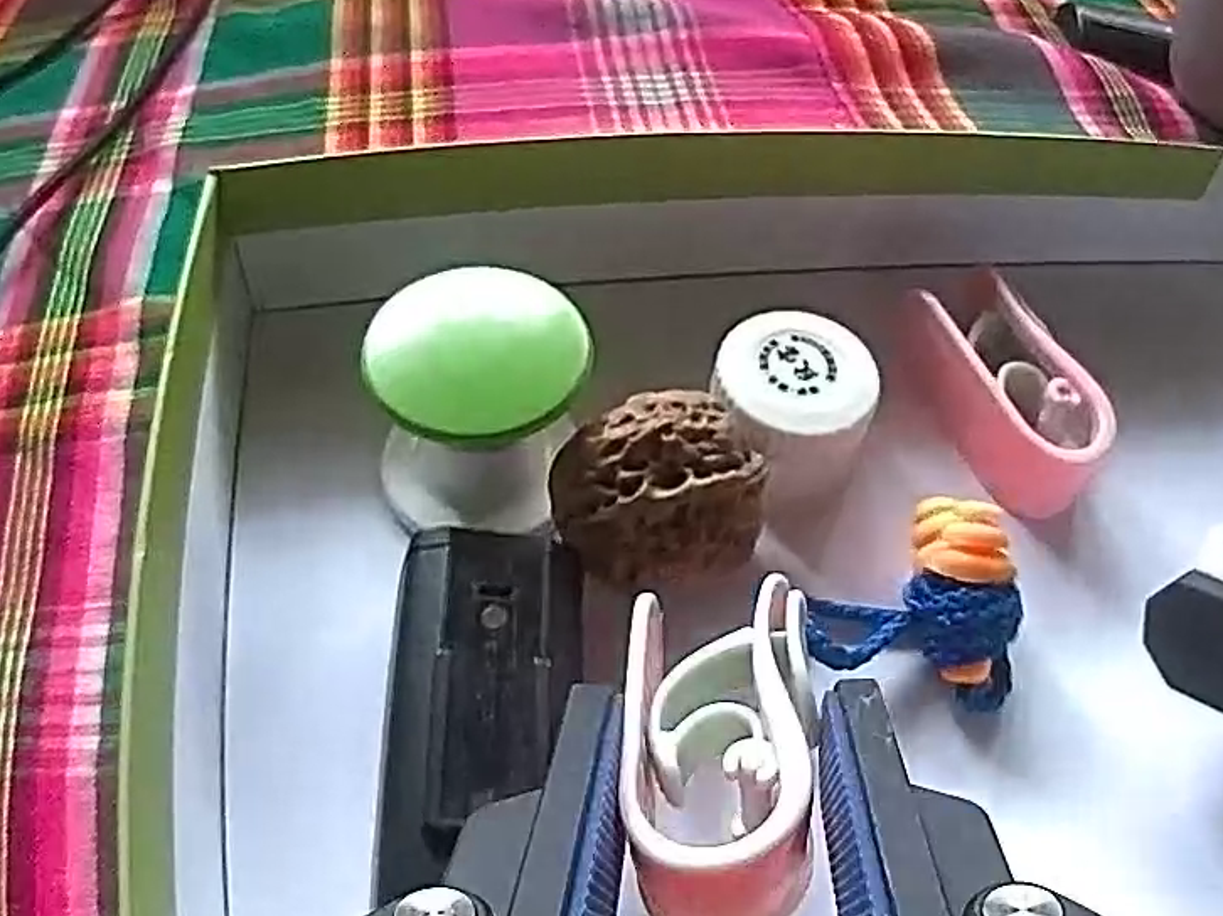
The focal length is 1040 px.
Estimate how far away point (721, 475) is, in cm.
14.5
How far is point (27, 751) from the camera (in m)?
0.127
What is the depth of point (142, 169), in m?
0.206
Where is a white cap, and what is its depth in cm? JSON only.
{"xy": [801, 388], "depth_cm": 16.4}
